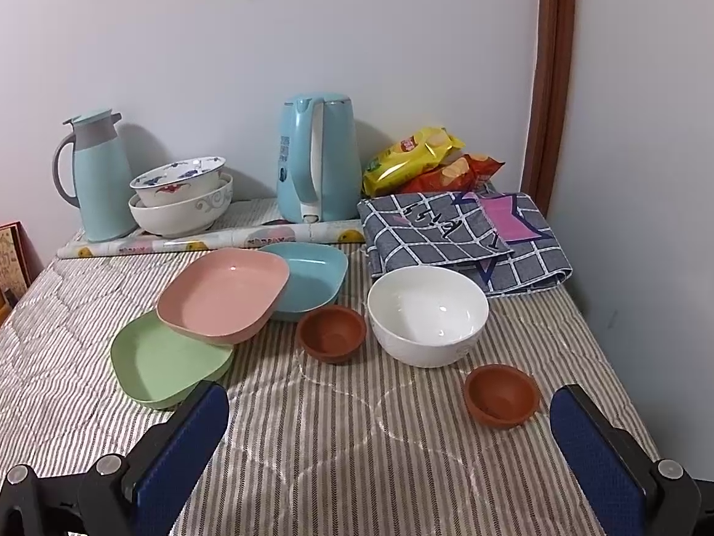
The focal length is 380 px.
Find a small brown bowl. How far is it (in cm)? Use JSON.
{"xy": [500, 394], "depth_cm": 34.1}
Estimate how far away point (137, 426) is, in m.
0.294
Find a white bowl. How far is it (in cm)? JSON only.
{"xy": [428, 313], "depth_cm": 41.8}
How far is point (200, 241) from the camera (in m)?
0.536
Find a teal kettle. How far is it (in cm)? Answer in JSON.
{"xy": [319, 183], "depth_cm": 55.0}
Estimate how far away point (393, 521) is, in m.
0.251
